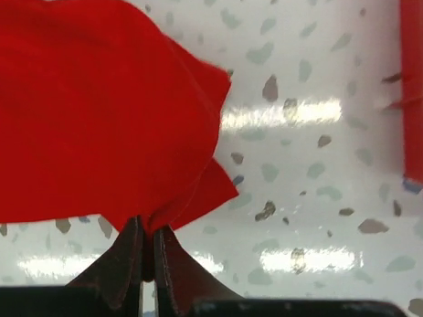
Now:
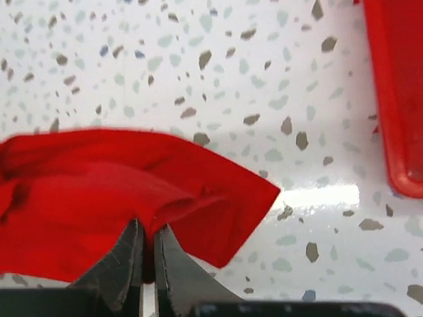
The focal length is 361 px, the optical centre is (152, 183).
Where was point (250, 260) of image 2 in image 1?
[220, 271]
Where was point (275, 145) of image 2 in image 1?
[254, 117]
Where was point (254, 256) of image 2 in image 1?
[225, 266]
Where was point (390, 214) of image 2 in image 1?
[398, 213]
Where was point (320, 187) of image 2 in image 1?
[312, 177]
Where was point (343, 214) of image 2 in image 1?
[340, 212]
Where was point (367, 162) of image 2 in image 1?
[375, 143]
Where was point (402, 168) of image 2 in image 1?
out of view
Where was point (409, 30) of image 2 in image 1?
out of view
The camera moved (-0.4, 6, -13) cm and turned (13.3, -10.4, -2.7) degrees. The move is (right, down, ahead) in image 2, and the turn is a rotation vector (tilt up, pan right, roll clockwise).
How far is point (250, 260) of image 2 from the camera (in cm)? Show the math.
Same point in image 1: (220, 271)
Lens distortion: small
Corrected for the turn = (220, 271) rotated by (-13.3, 10.4, 2.7) degrees = (294, 381)
Shift in y = 381 - 260 = 121 px
Pixels from centre = 381 - 183 = 198 px
Depth = (focal length · move down - pixels from centre · move ahead) / shift = (361 · 6 - 198 · (-13)) / 121 = (2166 - (-2574)) / 121 = 4740 / 121 = 39.2 cm
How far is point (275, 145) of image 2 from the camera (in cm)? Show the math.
Same point in image 1: (254, 117)
Lens distortion: small
Corrected for the turn = (254, 117) rotated by (-13.3, 10.4, 2.7) degrees = (329, 207)
Shift in y = 207 - 145 = 62 px
Pixels from centre = 207 - 183 = 24 px
Depth = (focal length · move down - pixels from centre · move ahead) / shift = (361 · 6 - 24 · (-13)) / 62 = (2166 - (-312)) / 62 = 2478 / 62 = 40.0 cm
